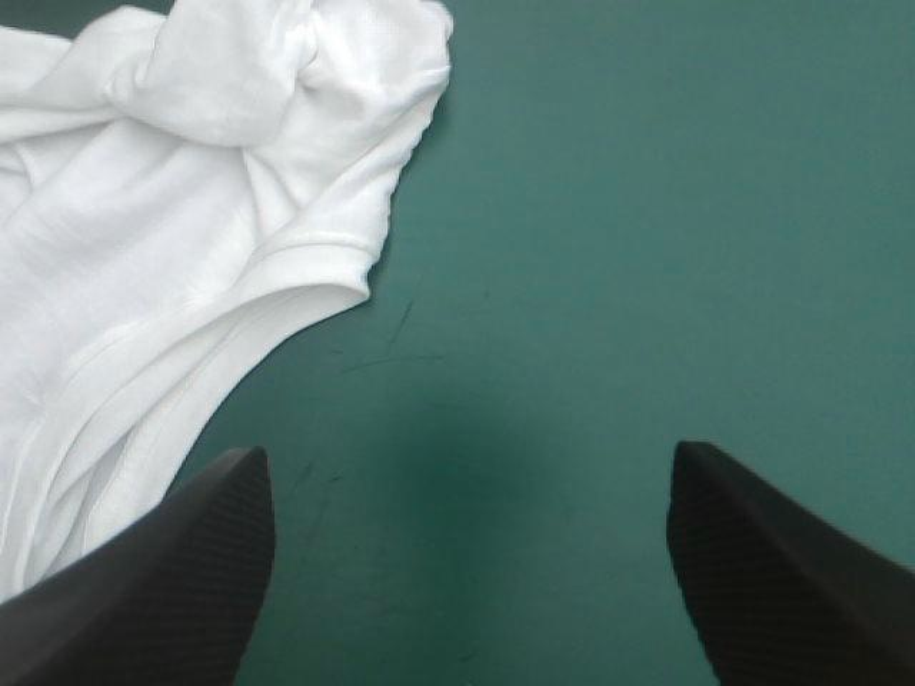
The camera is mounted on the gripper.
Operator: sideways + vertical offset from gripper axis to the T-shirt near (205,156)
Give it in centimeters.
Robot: Left by 11.8 cm, then up by 2.4 cm.
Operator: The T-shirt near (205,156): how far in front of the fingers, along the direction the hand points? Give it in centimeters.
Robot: 22.9 cm.
